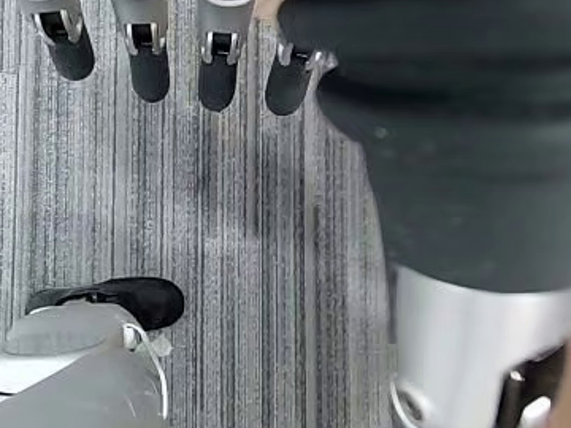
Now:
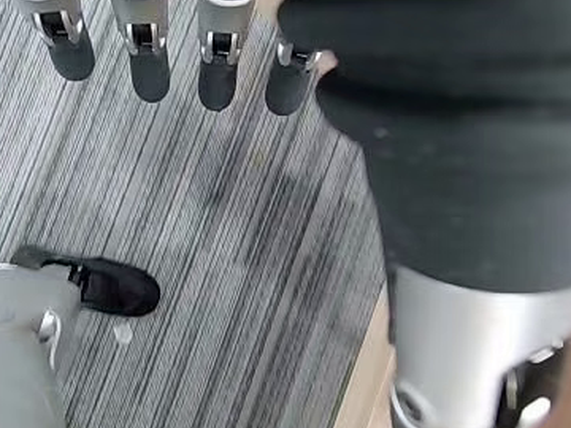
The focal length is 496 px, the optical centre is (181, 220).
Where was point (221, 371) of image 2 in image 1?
[271, 350]
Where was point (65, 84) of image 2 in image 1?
[18, 123]
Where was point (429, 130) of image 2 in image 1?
on the gripper
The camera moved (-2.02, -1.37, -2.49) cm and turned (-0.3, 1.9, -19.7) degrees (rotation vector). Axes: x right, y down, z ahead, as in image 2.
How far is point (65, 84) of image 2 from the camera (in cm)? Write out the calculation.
Same point in image 1: (18, 123)
Lens distortion: small
Without the rotation = (18, 123) rotated by (0.3, -1.9, 19.7) degrees = (43, 67)
Parallax in x = 43 − 65 = -22 px
Pixels from centre = 43 − 181 = -138 px
Depth = (focal length × move right − pixels from centre × move ahead) / parallax = (496 × (-2.02) − (-138) × (-2.49)) / (-22) = (-1001.92 − 343.62) / (-22) = -1345.54 / (-22) = 61.2 cm
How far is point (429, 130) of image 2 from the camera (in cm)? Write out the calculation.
Same point in image 1: it moves with the camera, so can't triangulate
Depth ≈ 5.6 cm
